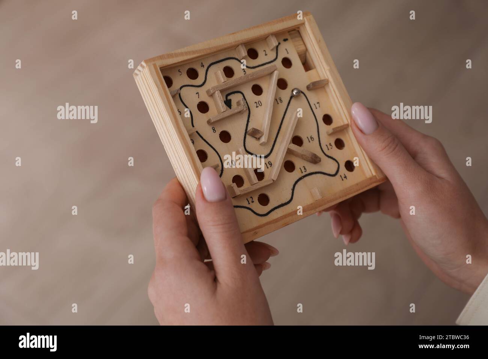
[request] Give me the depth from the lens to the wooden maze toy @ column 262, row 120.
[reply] Roughly 15.6 inches from the viewpoint.
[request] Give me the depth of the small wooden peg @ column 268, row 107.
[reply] Roughly 15.4 inches from the viewpoint.
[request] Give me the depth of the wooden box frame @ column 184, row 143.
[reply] Roughly 14.4 inches from the viewpoint.
